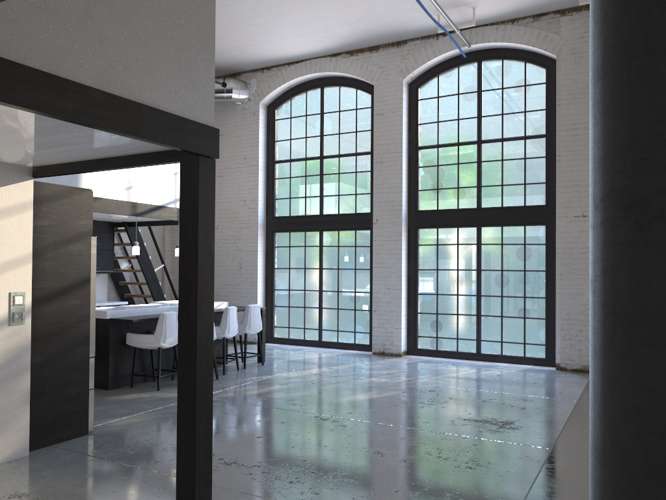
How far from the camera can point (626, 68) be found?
4.88ft

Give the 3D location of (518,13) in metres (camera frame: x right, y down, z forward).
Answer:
(2.85, -3.76, 8.84)

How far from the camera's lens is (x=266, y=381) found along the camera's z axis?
25.0 ft

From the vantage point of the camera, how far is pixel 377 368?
28.3 ft

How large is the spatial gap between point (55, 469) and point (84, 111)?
279 cm

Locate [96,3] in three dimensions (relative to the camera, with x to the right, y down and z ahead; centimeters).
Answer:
(-120, -130, 294)

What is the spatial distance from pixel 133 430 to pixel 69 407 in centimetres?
61

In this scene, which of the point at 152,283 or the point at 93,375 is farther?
the point at 152,283

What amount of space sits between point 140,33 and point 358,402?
4.53 metres

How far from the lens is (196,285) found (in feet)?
11.7

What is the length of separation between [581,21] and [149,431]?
810 centimetres

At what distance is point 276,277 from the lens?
11471 mm

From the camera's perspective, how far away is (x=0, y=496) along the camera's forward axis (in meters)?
3.75

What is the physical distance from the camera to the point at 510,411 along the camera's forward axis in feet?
20.0

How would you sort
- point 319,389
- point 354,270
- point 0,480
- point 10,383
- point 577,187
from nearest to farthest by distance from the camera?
point 0,480 → point 10,383 → point 319,389 → point 577,187 → point 354,270

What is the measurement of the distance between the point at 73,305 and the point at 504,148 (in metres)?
7.03

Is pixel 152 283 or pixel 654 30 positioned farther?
pixel 152 283

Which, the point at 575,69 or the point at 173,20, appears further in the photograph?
the point at 575,69

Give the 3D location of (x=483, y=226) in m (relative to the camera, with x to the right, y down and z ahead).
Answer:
(2.47, -0.54, 9.46)

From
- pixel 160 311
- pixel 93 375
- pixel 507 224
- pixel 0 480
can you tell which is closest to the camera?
pixel 0 480

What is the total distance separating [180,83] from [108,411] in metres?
3.90

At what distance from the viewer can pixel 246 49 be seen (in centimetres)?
1041

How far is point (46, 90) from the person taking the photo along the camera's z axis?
2.66 m
